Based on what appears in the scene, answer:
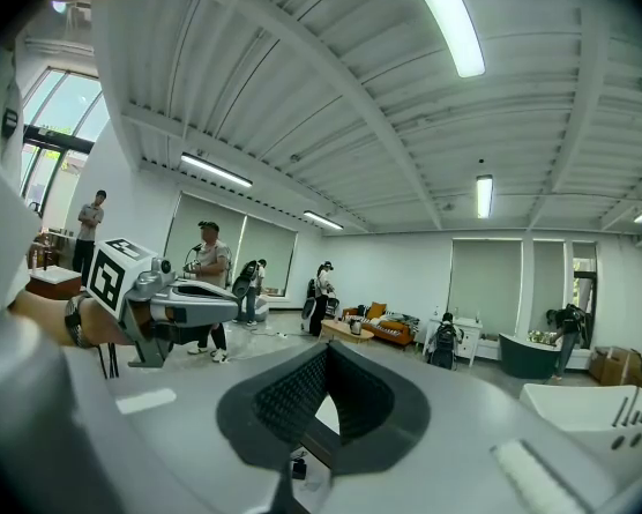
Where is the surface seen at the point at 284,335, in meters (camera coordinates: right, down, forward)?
(-0.746, 1.586, 3.319)

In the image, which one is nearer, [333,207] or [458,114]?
[458,114]

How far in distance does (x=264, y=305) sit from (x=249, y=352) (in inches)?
79.41

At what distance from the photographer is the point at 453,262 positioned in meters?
3.41

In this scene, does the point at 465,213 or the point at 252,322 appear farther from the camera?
the point at 252,322

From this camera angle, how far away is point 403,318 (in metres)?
3.64

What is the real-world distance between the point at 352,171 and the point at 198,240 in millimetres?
3904

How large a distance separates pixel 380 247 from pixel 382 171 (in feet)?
8.88

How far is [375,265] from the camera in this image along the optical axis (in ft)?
15.64

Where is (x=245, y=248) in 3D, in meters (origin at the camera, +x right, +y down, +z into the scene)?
(-2.142, -0.229, 4.736)

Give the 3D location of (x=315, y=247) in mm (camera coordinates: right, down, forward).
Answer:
(-187, -330, 6158)

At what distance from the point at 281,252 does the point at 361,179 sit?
359.9 cm

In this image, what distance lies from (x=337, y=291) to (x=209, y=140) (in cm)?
490.7

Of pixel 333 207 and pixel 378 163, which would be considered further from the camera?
pixel 333 207

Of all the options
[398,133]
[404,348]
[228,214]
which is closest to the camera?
[398,133]

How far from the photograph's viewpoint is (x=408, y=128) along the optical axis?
1488 mm

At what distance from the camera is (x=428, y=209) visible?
110.32 inches

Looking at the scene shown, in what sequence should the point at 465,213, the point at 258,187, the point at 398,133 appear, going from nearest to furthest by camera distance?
the point at 398,133 → the point at 465,213 → the point at 258,187

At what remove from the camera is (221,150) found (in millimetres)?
2196

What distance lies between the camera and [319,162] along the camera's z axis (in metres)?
2.48

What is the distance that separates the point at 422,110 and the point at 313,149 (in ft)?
4.78

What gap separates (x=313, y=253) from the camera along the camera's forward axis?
6109 millimetres

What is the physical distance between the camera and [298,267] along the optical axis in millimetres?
5765
